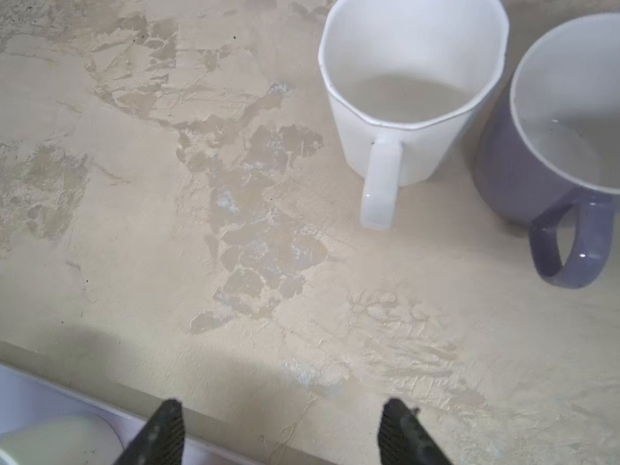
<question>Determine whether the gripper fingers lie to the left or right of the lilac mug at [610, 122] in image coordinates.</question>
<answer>Left.</answer>
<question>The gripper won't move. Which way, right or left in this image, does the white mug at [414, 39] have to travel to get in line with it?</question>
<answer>Left.</answer>
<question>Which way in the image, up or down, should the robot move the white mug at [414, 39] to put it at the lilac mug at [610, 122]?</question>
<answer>Down.</answer>
